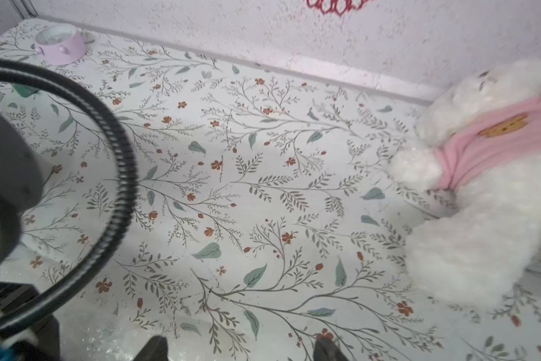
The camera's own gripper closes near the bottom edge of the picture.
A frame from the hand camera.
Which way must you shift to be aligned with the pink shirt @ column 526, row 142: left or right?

Right.

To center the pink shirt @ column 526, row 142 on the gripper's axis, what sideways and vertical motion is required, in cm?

29.4 cm to the right / 2.9 cm up.

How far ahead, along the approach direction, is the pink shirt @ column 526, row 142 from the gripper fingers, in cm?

About 20.2 cm.

